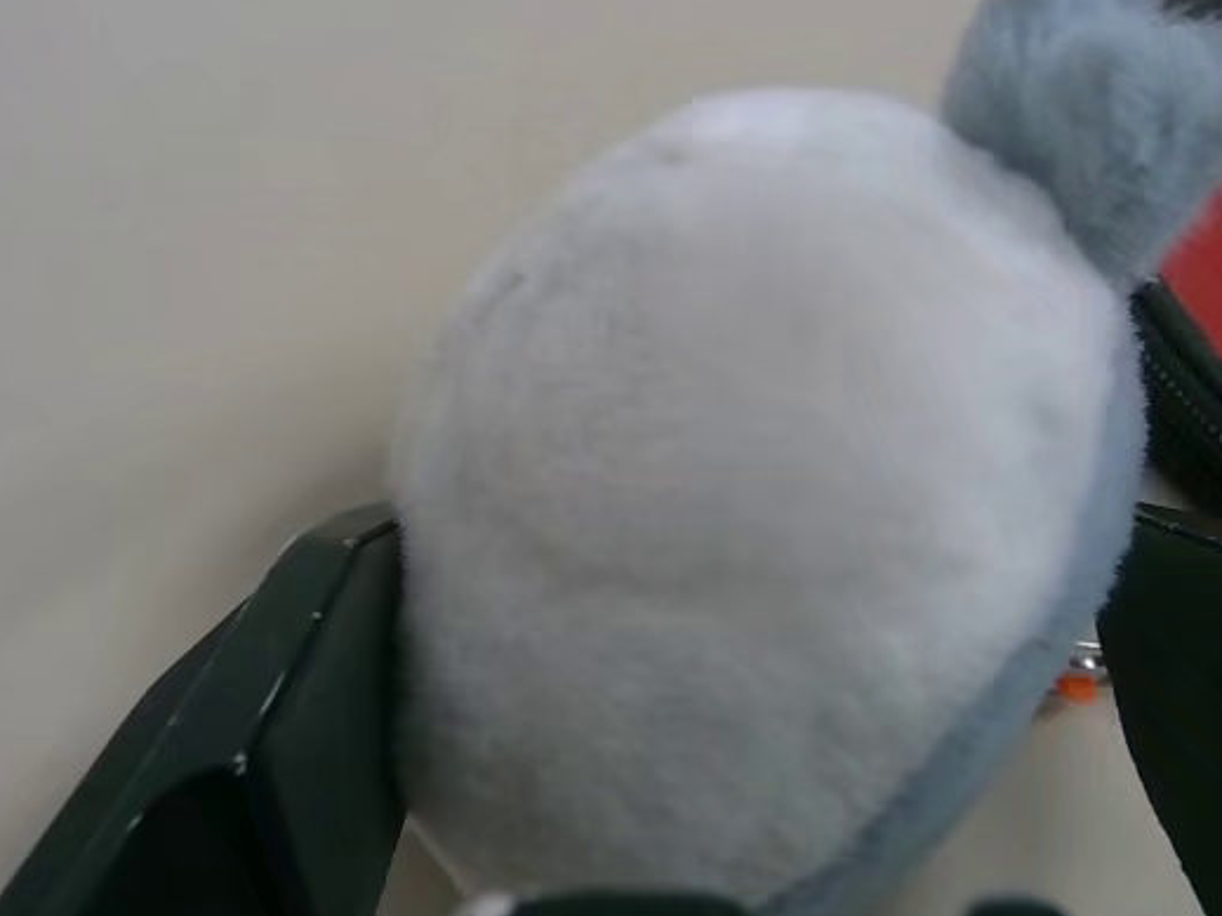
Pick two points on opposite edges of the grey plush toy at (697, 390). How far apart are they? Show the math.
Actual span ≈ 6.2 cm
Endpoints: (454, 315), (1131, 526)
Apparent span = sqrt((1131 - 454)^2 + (526 - 315)^2) = 709 px
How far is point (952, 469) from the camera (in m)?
0.069
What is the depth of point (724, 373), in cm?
7.2
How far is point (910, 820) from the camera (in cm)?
7.0
